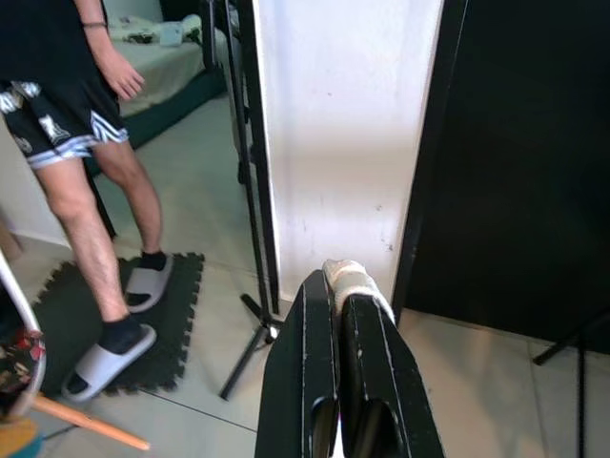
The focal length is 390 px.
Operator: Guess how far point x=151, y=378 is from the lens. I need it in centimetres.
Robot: 100.9 cm.
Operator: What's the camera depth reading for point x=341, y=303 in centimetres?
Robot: 8.8 cm.
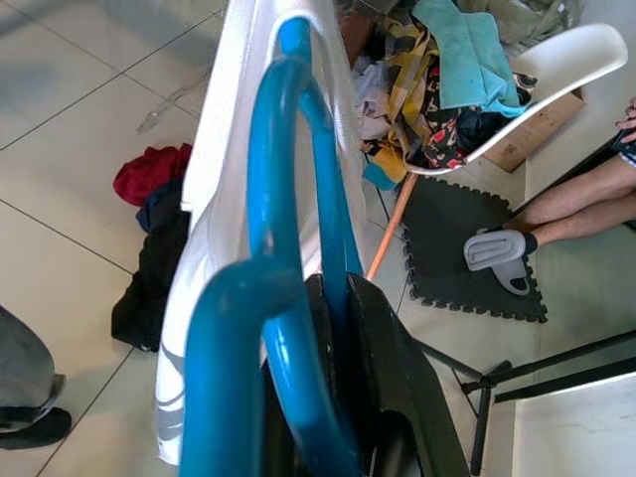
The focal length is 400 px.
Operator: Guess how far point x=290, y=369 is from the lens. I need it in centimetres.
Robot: 6.3 cm.
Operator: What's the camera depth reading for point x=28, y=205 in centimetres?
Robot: 93.3 cm.
